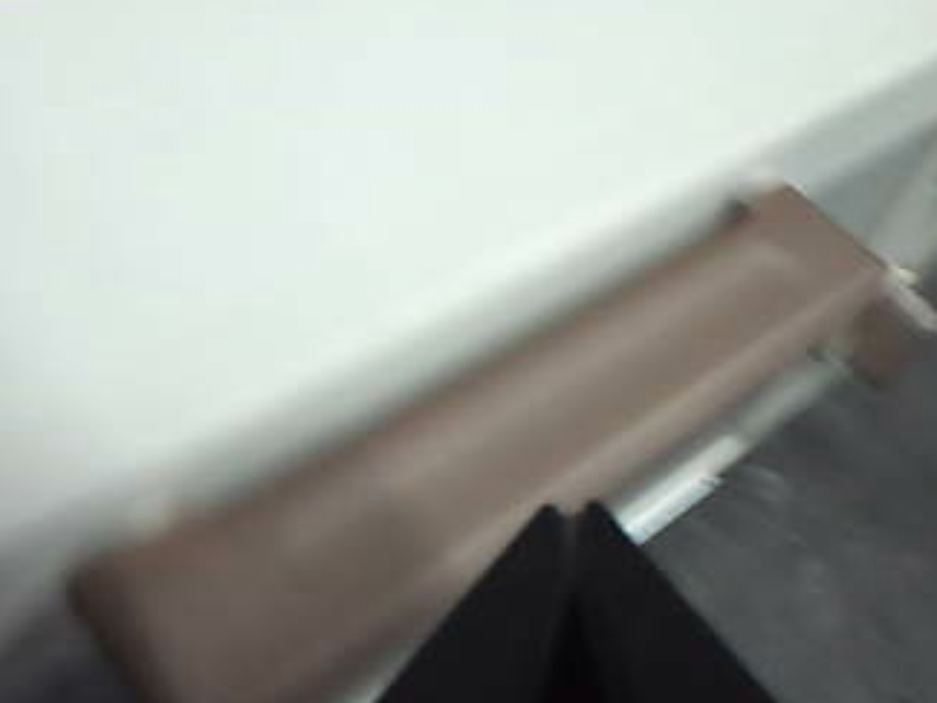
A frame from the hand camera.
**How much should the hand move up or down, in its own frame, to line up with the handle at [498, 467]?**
Down by 2.0 cm.

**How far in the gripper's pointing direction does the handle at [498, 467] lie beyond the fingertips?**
Roughly 4.7 cm.

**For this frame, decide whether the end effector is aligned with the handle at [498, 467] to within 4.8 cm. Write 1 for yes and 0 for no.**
1

